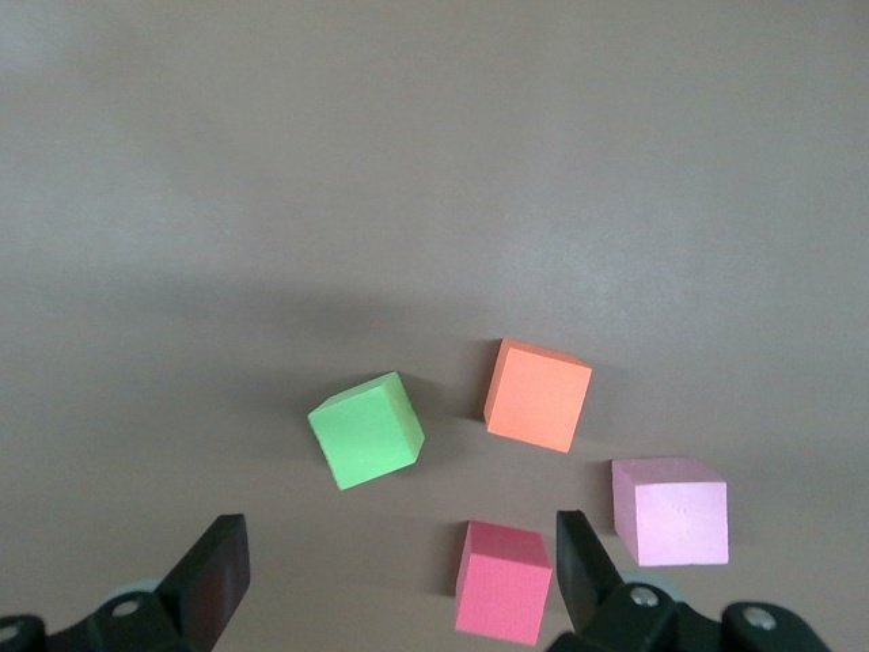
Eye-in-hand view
Prompt: If the image were flipped so that left becomes right, which side of the orange block at (538, 387) would the green block at (367, 427) be on, left or right?
Response: Right.

Prompt: Zoomed in at the top of this image and scrolling down, which of the pink block at (668, 499) or the orange block at (538, 387) comes into view first?
Response: The orange block.

Prompt: Is 'go left' good advice for getting the gripper to the orange block at (538, 387), judging by the camera view?
Response: No.

Prompt: Swinging the camera to the left, is the pink block at (668, 499) lost from view earlier or later than the middle of the current shot?
Response: Earlier.

Prompt: Suppose the robot is aiming for the pink block at (668, 499) but is positioned above the green block at (367, 427) by mistake. To fix this, should it move left or right?
Response: Right.

